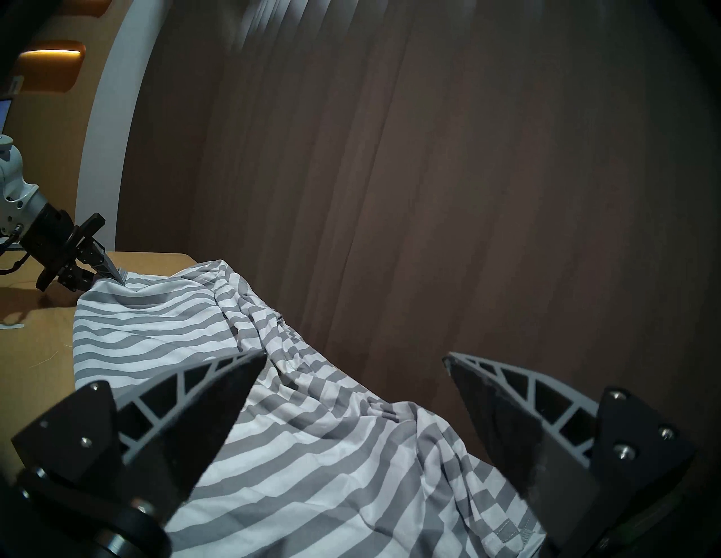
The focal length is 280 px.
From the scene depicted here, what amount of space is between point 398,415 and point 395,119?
94.7 cm

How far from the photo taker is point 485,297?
2.383ft

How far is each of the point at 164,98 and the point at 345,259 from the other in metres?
1.99

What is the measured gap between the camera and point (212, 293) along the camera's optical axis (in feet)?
1.33

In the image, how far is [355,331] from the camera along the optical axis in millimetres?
1028

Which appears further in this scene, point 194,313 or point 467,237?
point 467,237

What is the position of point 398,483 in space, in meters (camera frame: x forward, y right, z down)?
(0.184, 0.031, 0.152)

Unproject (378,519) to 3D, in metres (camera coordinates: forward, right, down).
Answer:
(0.168, 0.015, 0.170)

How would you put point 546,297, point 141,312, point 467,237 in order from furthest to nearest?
point 467,237 → point 546,297 → point 141,312

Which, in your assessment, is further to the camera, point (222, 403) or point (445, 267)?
point (445, 267)

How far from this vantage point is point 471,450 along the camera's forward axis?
756 millimetres

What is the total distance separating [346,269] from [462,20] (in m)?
0.95

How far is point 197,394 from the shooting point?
0.07 m

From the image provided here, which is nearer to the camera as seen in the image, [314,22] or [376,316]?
[376,316]

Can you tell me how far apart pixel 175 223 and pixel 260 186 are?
3.664 feet

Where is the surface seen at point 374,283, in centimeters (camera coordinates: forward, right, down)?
(96.8, 6.4, 2.3)

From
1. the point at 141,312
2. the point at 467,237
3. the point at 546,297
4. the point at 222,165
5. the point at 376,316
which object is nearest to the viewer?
the point at 141,312

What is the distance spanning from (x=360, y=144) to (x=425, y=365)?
32.25 inches

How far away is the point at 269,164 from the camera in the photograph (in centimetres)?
139.8

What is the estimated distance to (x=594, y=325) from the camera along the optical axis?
556 millimetres

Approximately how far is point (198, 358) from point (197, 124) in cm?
237.1

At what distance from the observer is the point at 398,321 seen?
0.91 metres

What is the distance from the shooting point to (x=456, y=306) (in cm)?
78.2
